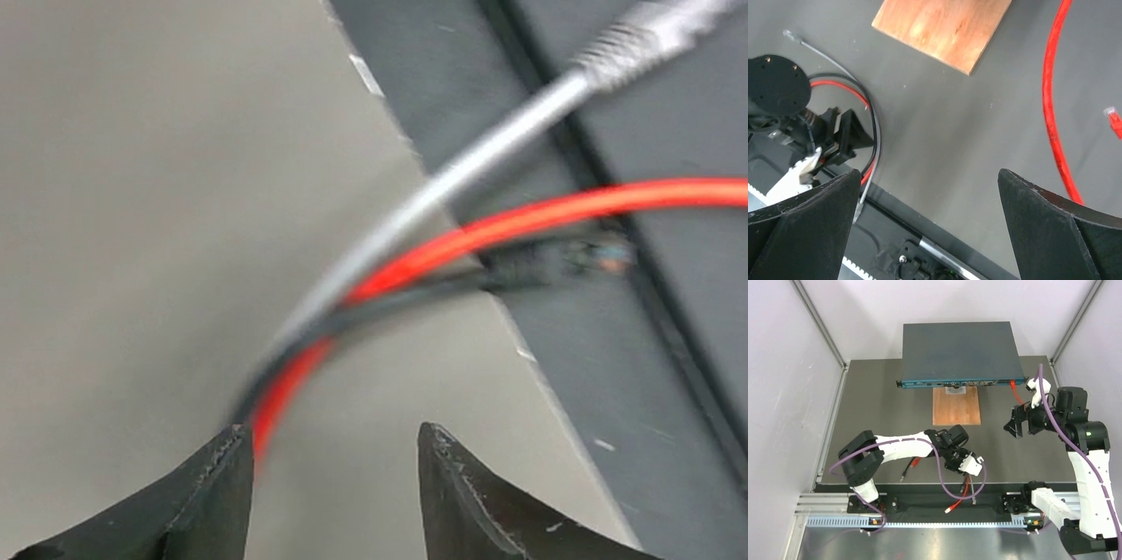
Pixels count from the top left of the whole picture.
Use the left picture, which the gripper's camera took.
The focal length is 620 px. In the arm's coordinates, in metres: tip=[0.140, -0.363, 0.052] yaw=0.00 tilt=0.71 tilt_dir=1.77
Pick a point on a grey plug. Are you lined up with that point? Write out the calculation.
Grey plug: pixel (638, 37)
Where the gripper would land if lowered vertically: (357, 402)
Offset right in the image ≈ 0.071 m
Offset up in the image ≈ 0.097 m
Image right, in the arm's axes = (cos(yaw), sin(yaw)) = (cos(0.00), sin(0.00)) = (1.000, 0.000)
Image up, in the arm's axes = (-sin(yaw), cos(yaw)) = (0.000, 1.000)
Move = offset right * image right + offset up * image up = 0.071 * (1.000, 0.000) + 0.097 * (0.000, 1.000) = (0.071, 0.097) m
Goal = tip + move = (0.140, -0.363) + (0.071, 0.097) = (0.211, -0.266) m
Length of the move = sqrt(0.071^2 + 0.097^2) = 0.120 m
Lined up (within 0.02 m)? 0.120 >= 0.02, so no
